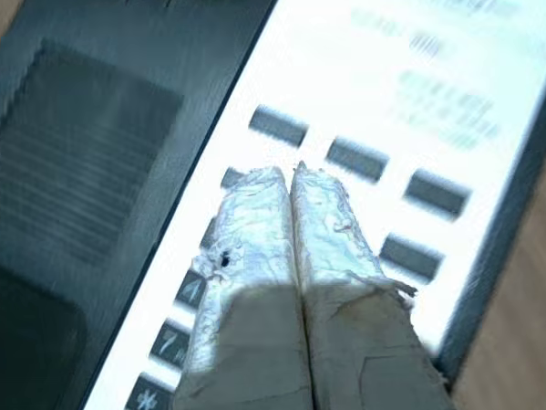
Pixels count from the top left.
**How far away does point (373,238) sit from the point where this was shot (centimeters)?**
15

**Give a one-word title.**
Keypad

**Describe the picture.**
Two worn, white-wrapped gripper fingers reach over a dark device with a bright white panel of grey keys, which looks like a desk phone.

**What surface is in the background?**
The background surface is brown and looks like a wooden tabletop.

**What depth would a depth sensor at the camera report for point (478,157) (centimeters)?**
15

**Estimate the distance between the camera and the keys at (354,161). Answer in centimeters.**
15

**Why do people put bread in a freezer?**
Freezing bread slows staling and mould, so it keeps for longer.

